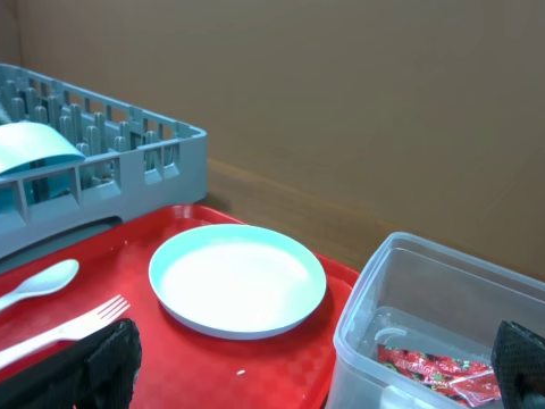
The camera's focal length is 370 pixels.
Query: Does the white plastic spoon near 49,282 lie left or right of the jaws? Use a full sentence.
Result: In this image, the white plastic spoon near 49,282 sits on the gripper's left.
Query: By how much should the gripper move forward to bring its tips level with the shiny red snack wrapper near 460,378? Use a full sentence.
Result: Looking down the gripper's axis, the fingertips are behind the shiny red snack wrapper near 460,378 by 0.157 m.
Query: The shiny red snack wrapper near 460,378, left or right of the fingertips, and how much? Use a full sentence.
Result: The off-center distance of the shiny red snack wrapper near 460,378 from the gripper centerline is 0.125 m right.
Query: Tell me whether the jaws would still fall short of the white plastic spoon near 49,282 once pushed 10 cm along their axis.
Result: Yes.
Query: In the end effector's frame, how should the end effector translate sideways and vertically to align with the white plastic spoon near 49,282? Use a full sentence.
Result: In the gripper frame, pointing the fingers straight at the white plastic spoon near 49,282 calls for a shift of 0.247 m left and 0.134 m down.
